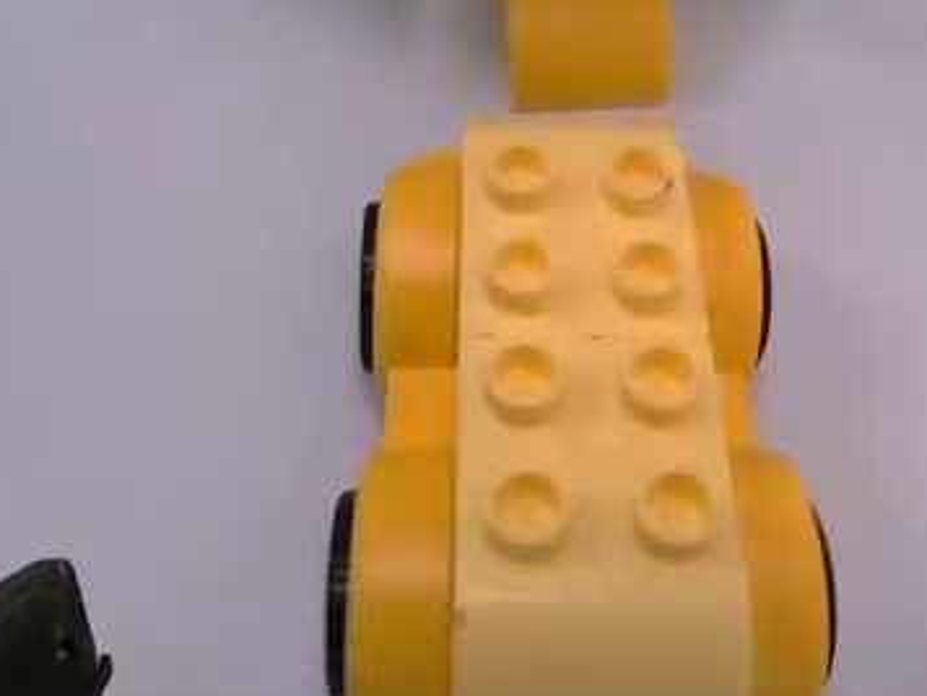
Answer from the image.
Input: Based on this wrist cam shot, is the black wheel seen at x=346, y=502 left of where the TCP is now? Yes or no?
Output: yes
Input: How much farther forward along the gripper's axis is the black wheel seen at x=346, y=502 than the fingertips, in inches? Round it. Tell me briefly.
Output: Something like 1 inch.
